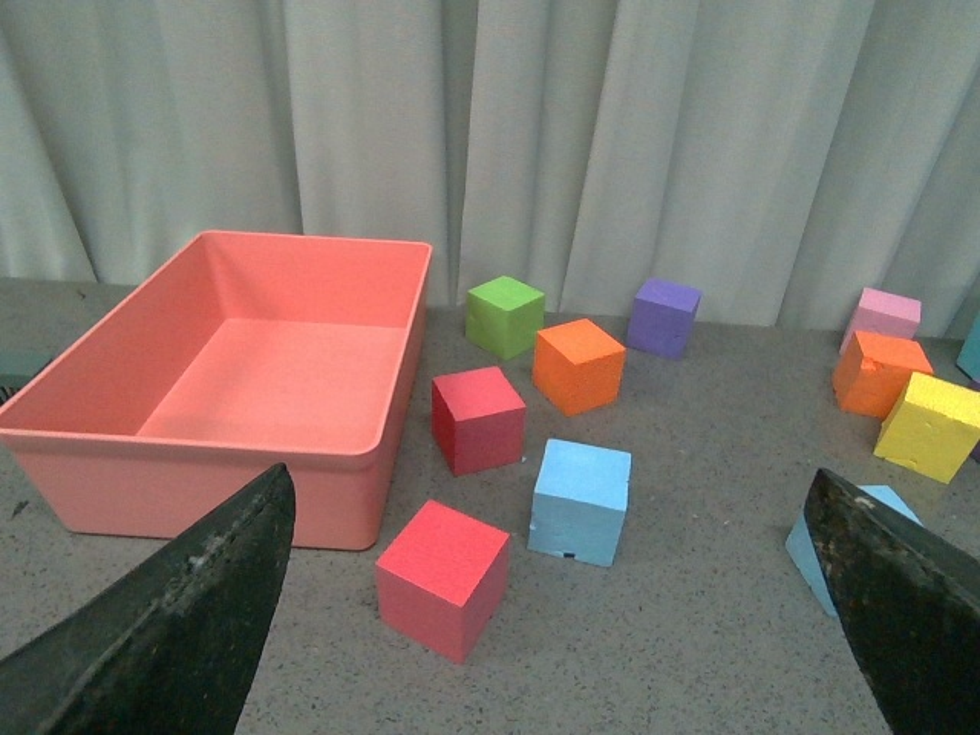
left or right to line up w/ the salmon plastic bin at (155, 496)? Left
In the wrist cam, what up/down offset separates the end effector's pointing axis from the salmon plastic bin at (155, 496)? Down: 7.9 inches
